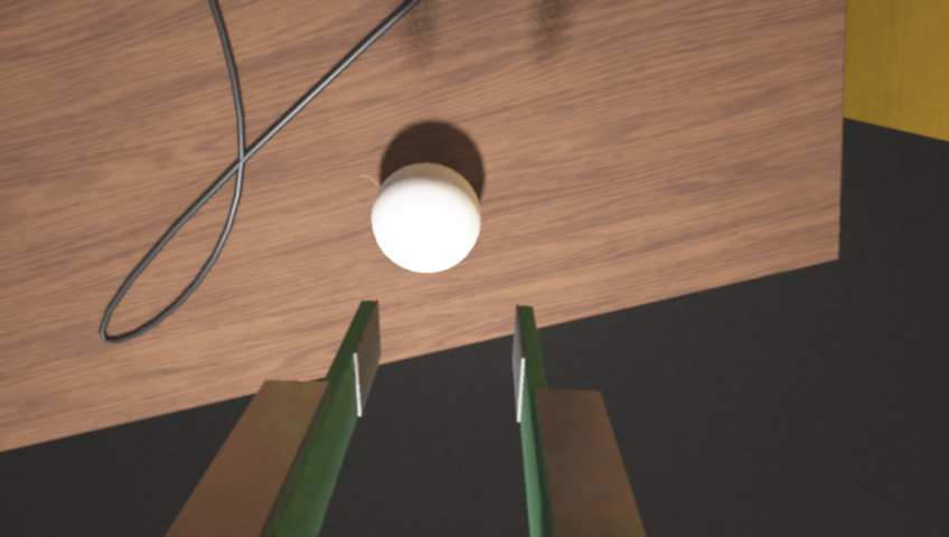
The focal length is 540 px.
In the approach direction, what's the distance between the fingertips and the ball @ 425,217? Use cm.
10 centimetres
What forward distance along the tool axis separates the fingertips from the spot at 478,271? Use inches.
6 inches
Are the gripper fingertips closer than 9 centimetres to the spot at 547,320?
no
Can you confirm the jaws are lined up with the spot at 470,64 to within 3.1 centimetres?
no
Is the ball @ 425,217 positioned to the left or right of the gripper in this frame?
left
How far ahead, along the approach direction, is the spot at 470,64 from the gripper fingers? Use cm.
15 centimetres
